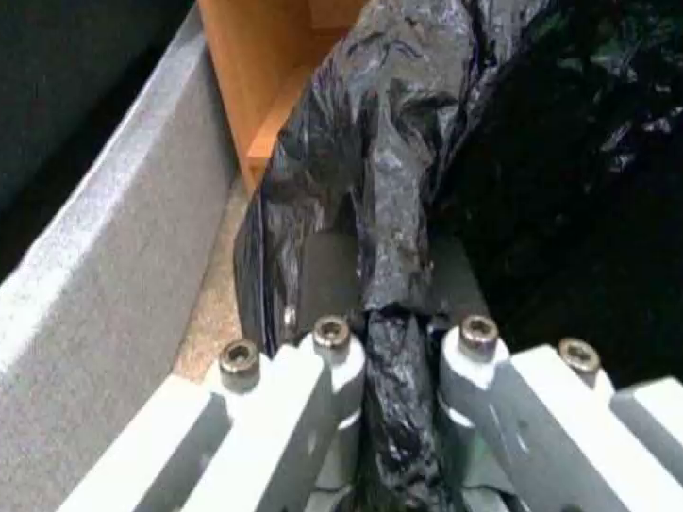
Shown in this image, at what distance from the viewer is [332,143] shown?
0.127 m

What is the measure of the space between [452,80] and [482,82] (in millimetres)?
11

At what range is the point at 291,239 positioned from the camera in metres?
0.141

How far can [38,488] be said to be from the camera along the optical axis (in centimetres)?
35.4

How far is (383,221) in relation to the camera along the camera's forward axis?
103mm

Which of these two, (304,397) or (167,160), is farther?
(167,160)

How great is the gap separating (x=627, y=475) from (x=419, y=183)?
59 mm

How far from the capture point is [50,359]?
355 millimetres

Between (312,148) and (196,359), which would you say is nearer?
(312,148)

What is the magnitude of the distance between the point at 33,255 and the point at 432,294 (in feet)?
1.246

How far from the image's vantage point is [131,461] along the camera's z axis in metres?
0.072

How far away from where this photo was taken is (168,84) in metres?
0.523

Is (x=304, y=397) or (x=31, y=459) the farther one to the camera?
(x=31, y=459)

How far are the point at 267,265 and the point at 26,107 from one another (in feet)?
1.121

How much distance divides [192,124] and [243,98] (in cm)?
8.5

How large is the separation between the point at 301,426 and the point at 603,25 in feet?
0.443

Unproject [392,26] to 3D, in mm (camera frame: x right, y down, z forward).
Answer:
(14, -47, 123)

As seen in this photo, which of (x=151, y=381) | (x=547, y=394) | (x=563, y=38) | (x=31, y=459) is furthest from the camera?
(x=151, y=381)

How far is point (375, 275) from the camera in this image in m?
0.100

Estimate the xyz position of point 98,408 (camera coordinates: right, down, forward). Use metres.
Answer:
(-0.216, 0.102, 0.408)

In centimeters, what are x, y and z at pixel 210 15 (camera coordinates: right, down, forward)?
(-15.0, -20.8, 51.6)

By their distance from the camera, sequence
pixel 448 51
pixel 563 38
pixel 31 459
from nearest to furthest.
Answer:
1. pixel 448 51
2. pixel 563 38
3. pixel 31 459

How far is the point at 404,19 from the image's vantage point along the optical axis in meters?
0.122
